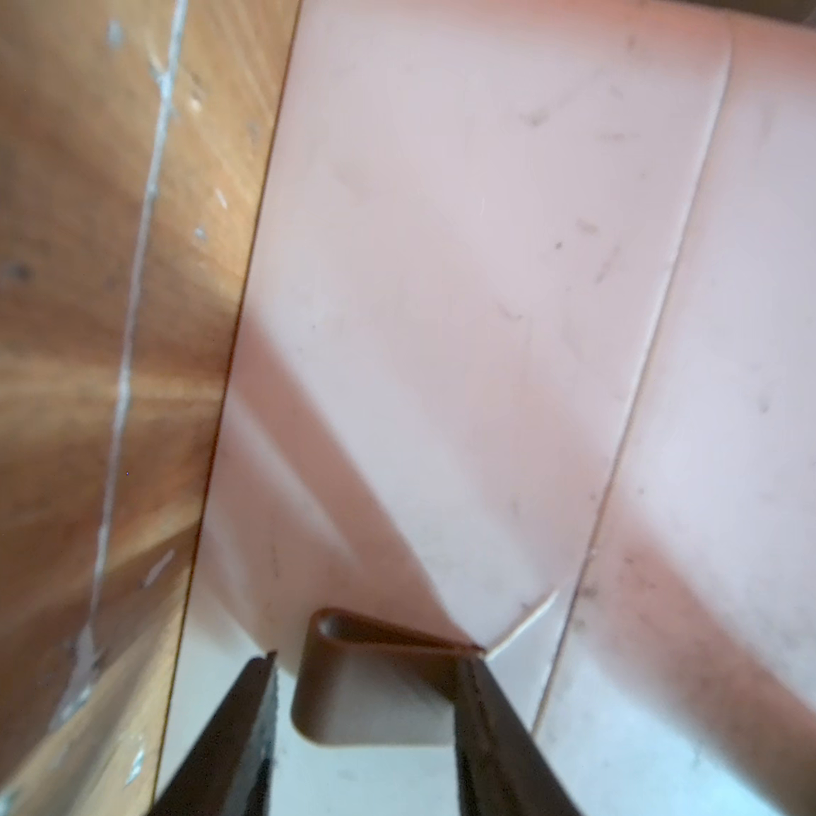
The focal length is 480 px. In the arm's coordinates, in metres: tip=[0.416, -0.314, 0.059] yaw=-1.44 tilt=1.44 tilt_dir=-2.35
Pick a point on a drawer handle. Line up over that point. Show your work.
Drawer handle: at (370, 707)
Going straight down, the gripper lands at: (357, 679)
Error right in the picture ≈ -0.001 m
Error up in the picture ≈ 0.007 m, after correcting for the viewing angle (in raw pixels, the point is below the landing spot)
Picture right, in the arm's axes = (cos(yaw), sin(yaw)) = (cos(-1.44), sin(-1.44)) = (0.130, -0.991)
Picture up, in the arm's axes = (-sin(yaw), cos(yaw)) = (0.991, 0.130)
Move = error right · picture right + error up · picture up = -0.001 · (0.130, -0.991) + 0.007 · (0.991, 0.130) = (0.007, 0.002) m
New position = tip + move = (0.416, -0.314) + (0.007, 0.002) = (0.423, -0.312) m
Distance to move = √(0.007² + 0.002²) = 0.007 m
Lined up already (within 0.02 m)? 0.007 < 0.02, so yes
